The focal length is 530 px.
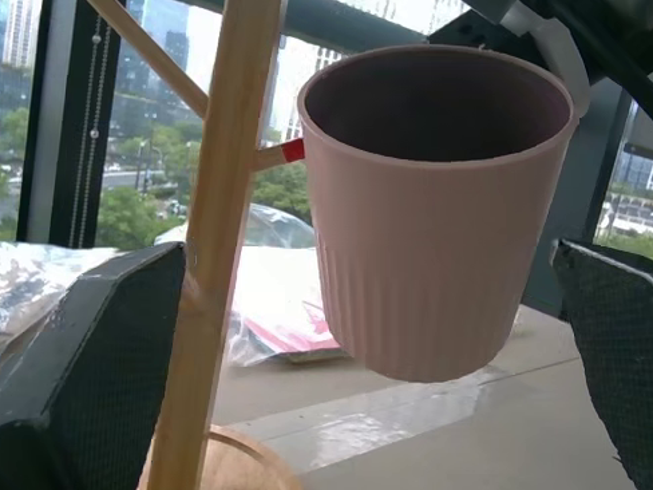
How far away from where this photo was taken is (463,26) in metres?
0.225

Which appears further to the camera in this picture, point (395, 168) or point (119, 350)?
point (395, 168)

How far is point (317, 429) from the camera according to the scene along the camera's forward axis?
1.182ft

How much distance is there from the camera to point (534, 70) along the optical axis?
0.484 feet

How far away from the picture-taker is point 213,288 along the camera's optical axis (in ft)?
0.700

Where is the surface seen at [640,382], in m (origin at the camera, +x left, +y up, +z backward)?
(-0.044, -0.019, -0.075)

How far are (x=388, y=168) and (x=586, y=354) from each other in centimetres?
5.7

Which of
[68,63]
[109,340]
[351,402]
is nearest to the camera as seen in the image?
[109,340]

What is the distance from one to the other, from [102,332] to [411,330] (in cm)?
11.4

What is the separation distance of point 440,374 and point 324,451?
0.607 ft

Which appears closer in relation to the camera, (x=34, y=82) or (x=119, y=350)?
(x=119, y=350)

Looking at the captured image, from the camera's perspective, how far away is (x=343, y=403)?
1.319 feet

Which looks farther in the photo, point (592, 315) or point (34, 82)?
point (34, 82)

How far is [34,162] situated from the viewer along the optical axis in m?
0.838

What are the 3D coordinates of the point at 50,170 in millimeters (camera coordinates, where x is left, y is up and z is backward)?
(434, 117, -821)

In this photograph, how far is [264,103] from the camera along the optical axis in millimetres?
202

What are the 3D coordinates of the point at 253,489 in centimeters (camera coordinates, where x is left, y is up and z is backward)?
(3.7, -12.4, -27.1)

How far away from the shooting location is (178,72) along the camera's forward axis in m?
0.196

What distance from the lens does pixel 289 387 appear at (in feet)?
1.336

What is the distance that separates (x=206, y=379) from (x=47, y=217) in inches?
28.47

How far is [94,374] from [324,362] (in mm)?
409

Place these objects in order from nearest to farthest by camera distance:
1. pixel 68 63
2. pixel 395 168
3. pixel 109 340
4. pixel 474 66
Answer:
pixel 109 340 → pixel 395 168 → pixel 474 66 → pixel 68 63

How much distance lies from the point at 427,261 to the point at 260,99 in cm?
9.8
